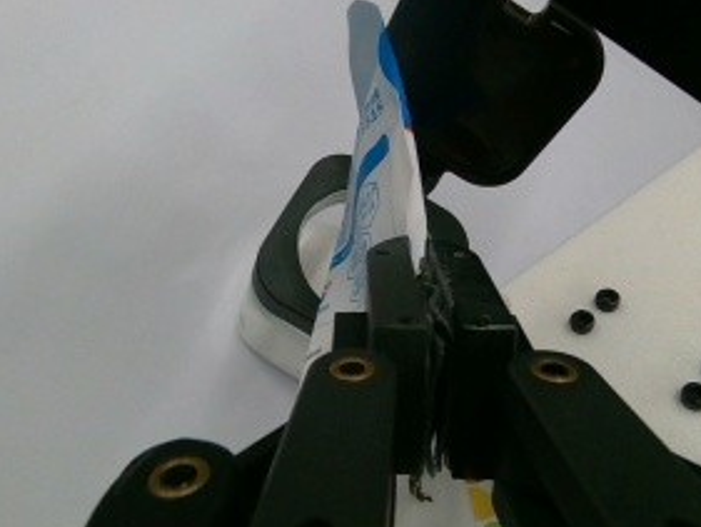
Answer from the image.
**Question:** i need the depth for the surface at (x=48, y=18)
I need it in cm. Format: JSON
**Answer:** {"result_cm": 30.8}

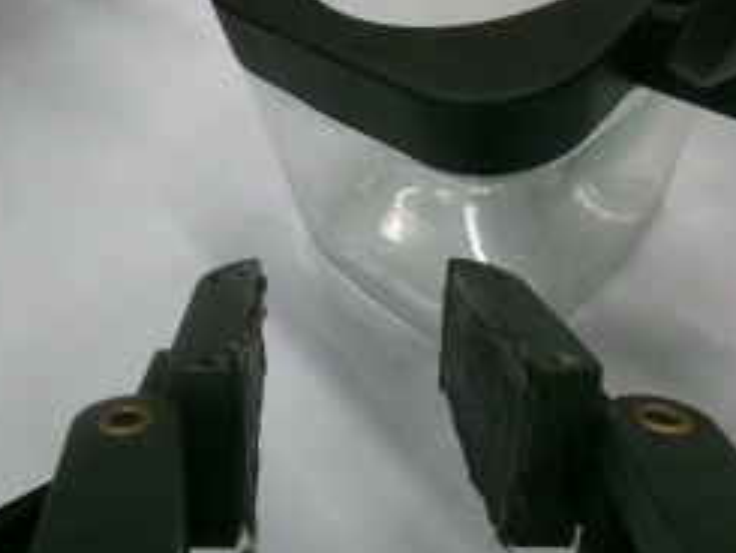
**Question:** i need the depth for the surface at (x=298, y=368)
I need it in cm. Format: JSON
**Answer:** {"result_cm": 15.8}

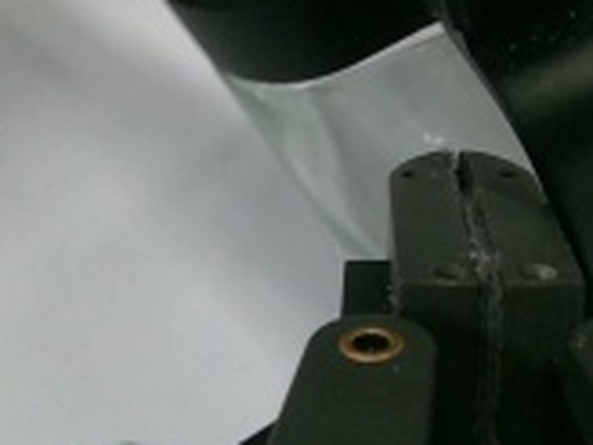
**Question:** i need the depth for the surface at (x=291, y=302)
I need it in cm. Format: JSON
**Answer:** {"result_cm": 16.0}

